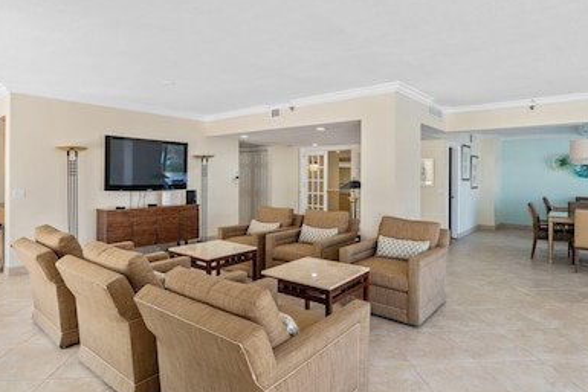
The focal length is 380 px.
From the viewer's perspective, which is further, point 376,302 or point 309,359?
point 376,302

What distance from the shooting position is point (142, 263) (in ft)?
7.62

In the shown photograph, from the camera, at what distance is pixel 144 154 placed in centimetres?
628

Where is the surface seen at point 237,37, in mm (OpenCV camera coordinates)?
(-467, -1326, 3177)

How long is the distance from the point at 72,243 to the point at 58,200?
113 inches

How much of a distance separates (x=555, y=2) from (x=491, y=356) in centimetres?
253

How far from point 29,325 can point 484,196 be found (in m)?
9.20

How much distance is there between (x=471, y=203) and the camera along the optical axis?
875 centimetres

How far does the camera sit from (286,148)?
9527 millimetres

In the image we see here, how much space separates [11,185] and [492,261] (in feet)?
22.8

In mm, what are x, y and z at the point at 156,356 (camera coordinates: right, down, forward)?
(-846, 990, 2361)

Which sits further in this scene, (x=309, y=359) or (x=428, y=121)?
(x=428, y=121)

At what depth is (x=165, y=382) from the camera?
199cm

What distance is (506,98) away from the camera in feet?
17.7

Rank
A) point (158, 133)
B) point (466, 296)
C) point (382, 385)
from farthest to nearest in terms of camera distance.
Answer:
point (158, 133)
point (466, 296)
point (382, 385)

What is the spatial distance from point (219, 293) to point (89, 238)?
5.05 meters

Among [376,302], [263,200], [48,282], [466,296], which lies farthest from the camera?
[263,200]

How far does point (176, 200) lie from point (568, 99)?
20.7ft

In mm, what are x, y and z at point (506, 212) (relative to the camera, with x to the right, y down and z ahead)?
(5239, 411, 9281)

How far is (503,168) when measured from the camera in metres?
9.24

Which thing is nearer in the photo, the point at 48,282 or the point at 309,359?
the point at 309,359

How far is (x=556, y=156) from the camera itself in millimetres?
8457

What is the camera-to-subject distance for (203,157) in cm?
711
